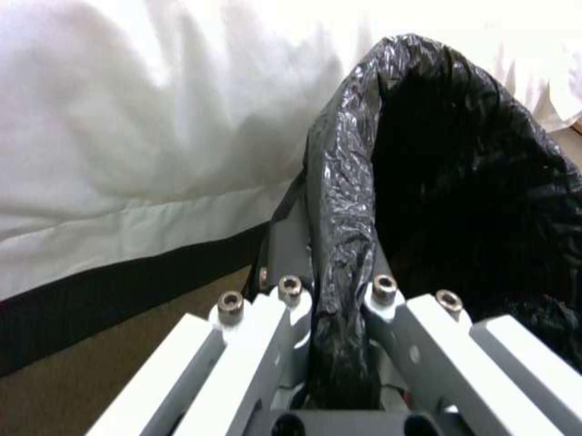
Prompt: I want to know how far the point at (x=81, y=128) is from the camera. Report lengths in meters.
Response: 0.110 m.

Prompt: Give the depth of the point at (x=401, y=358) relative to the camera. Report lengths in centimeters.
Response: 8.2 cm.

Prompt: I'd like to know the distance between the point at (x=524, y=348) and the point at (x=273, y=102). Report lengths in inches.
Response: 5.2 in.

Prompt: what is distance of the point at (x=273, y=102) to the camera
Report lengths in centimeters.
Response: 16.0 cm.

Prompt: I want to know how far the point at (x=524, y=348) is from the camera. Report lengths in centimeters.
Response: 7.0 cm.

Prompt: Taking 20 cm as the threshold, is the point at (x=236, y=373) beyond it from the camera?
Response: No.

